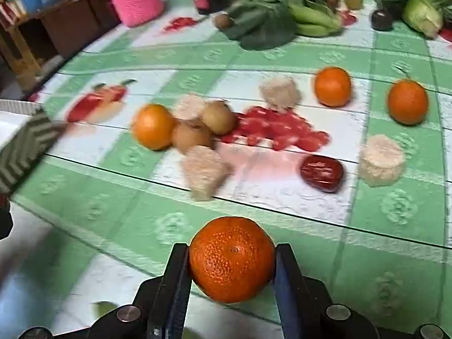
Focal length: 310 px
(1) Ignore everything else; how wide is the orange at (230, 252)?
Solution: 3cm
(2) narrower than 4.5cm, the red date?
Solution: yep
(3) how far away is the red date at (323, 172) from the orange at (230, 252)
Solution: 9cm
(4) From this vantage point, how far off is the orange at (230, 252)?
Solution: 10cm
(5) Tell me how far into the scene the red date sits, measured from the camera.
Solution: 17cm
